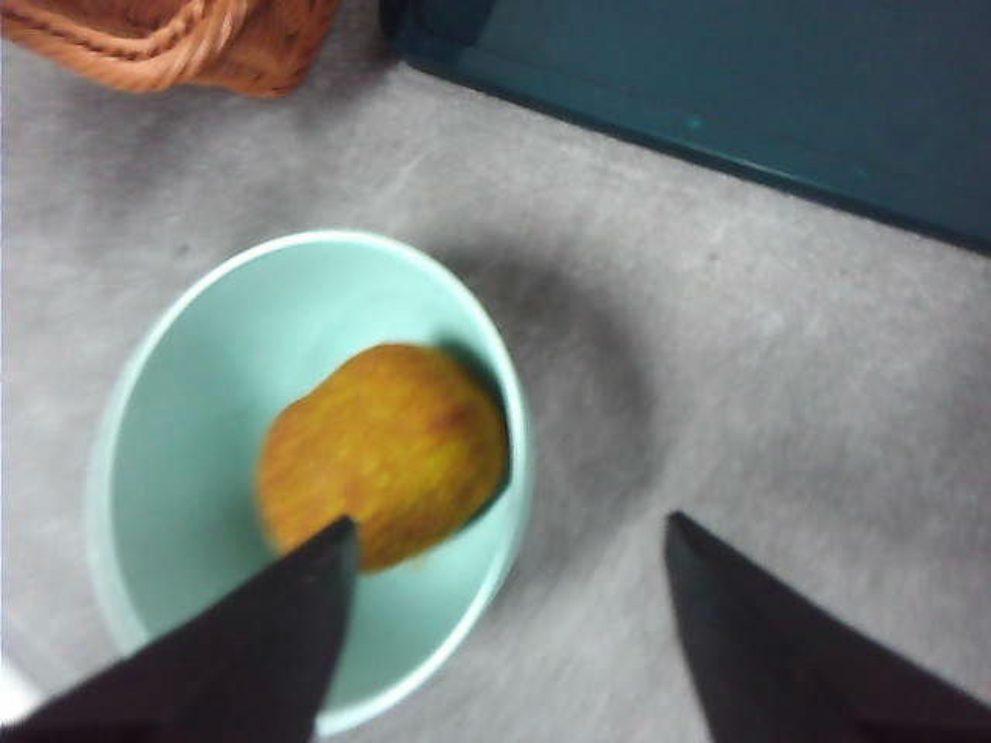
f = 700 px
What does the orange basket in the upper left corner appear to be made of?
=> Wicker or a similar woven material
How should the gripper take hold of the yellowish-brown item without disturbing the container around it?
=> It should lower its jaws from above around the item, close them gently, and lift straight up without pressing against the container's rim.
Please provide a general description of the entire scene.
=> A pale mint-green bowl holding a rounded, yellowish-brown item rests on a mottled grey surface. Part of an orange basket is visible at the upper left, and part of a dark teal, tray-like object is visible at the upper right. Two dark gripper jaws extend into view from the bottom, and the image is somewhat blurred.
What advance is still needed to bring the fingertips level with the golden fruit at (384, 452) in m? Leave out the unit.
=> 0.053
